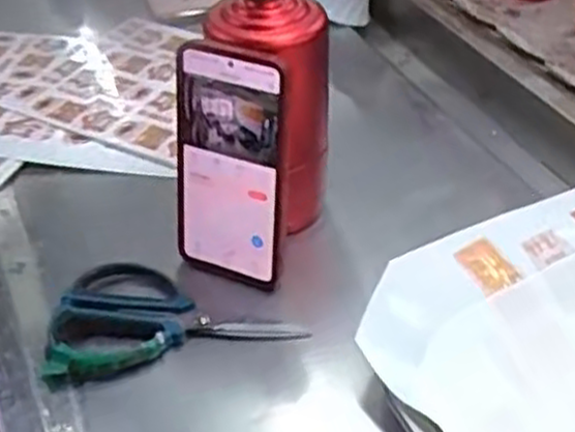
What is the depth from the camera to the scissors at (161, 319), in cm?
54.5
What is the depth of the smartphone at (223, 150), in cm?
54.9
